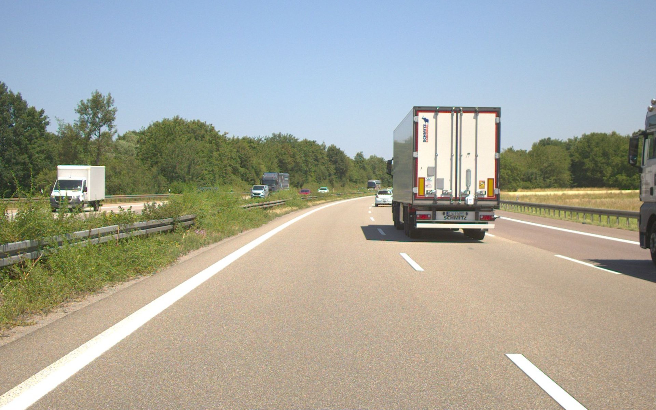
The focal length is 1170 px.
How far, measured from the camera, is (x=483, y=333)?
12516 mm

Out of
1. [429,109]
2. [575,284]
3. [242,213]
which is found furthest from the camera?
[242,213]

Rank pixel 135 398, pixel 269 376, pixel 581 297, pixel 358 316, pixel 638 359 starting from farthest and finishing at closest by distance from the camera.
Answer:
pixel 581 297 > pixel 358 316 > pixel 638 359 > pixel 269 376 > pixel 135 398

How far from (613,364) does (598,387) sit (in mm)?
1220

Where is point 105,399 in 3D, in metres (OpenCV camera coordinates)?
(-1.58, 1.41, 8.37)

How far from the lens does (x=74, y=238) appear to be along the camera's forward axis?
18.2m

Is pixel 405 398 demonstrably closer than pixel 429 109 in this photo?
Yes

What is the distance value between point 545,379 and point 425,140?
24197 mm

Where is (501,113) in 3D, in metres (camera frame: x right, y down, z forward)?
(5.03, -2.48, 33.60)

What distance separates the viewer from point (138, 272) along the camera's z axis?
1995 cm

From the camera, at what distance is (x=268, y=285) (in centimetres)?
1847

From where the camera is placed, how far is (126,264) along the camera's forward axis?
795 inches

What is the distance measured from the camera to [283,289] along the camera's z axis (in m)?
17.6

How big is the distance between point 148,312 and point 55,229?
4.31 meters

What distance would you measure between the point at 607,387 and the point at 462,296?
766cm

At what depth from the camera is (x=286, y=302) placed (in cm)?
1562

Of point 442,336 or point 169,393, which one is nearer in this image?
point 169,393

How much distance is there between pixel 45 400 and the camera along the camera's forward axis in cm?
834

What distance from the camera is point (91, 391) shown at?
879 centimetres

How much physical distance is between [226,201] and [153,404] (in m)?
36.1

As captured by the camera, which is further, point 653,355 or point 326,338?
point 326,338

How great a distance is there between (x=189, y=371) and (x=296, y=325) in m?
3.46

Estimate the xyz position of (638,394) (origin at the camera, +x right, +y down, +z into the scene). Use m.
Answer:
(2.37, 1.46, 8.87)
